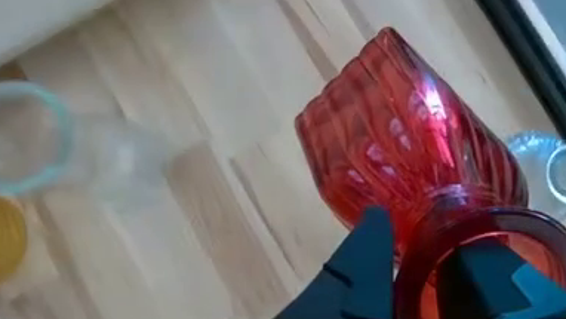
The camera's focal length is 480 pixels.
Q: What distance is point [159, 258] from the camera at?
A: Point [159, 258] is at a depth of 353 mm.
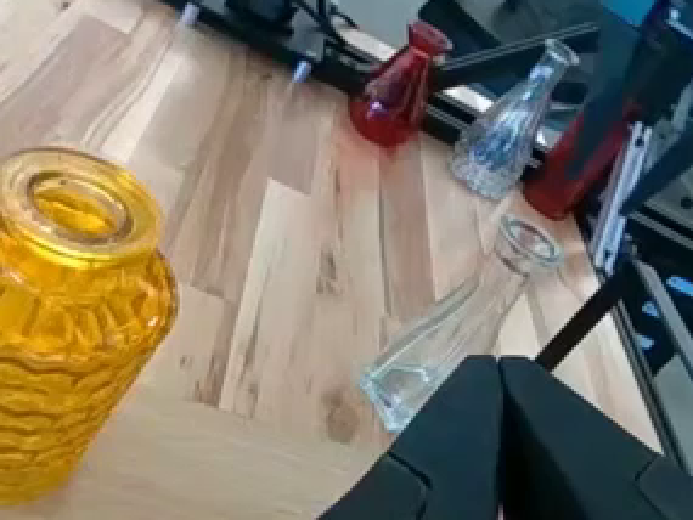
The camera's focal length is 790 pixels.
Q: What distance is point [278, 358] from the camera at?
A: Point [278, 358] is at a depth of 431 mm.
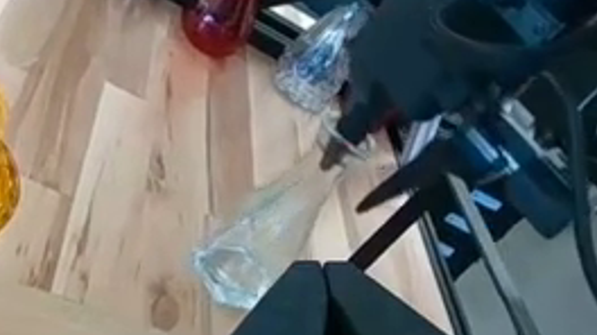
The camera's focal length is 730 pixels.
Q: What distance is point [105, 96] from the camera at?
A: Point [105, 96] is at a depth of 530 mm.
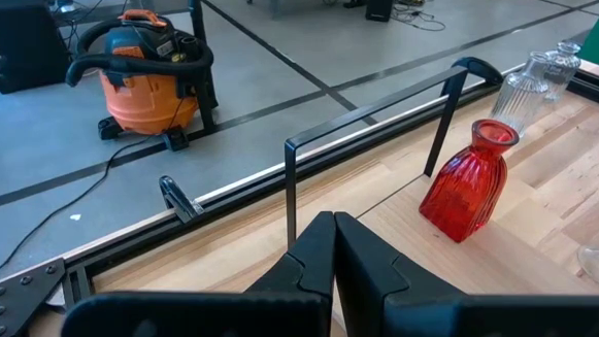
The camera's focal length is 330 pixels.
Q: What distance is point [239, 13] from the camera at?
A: Point [239, 13] is at a depth of 3483 mm.
